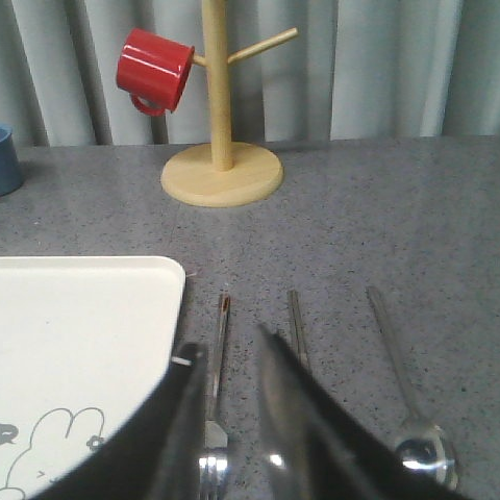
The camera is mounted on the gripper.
Can you estimate how wide the red mug actually is?
=> about 7.0 cm
Compute the depth of the red mug in camera coordinates.
=> about 51.9 cm
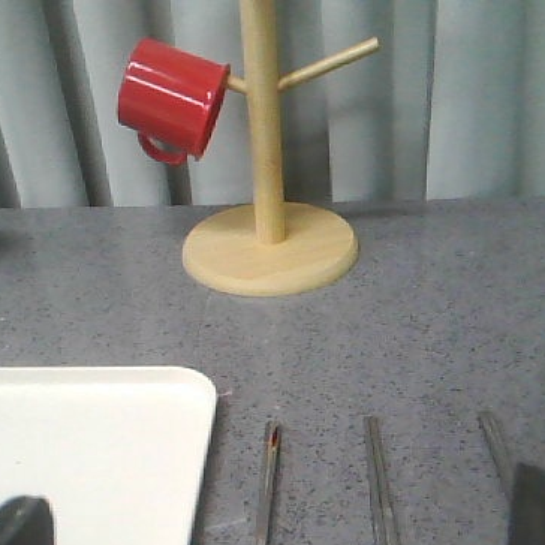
Compute the depth of the wooden mug tree in camera coordinates.
=> about 61.1 cm
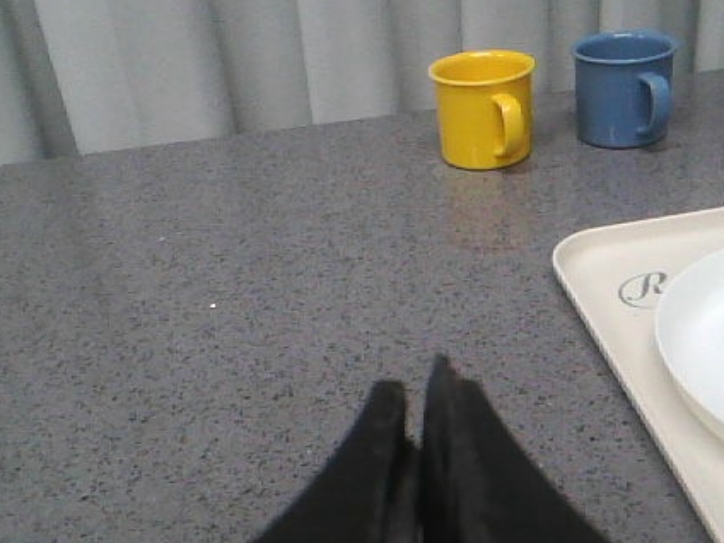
Compute the depth of the blue mug at [624, 65] in camera coordinates.
=> about 58.4 cm
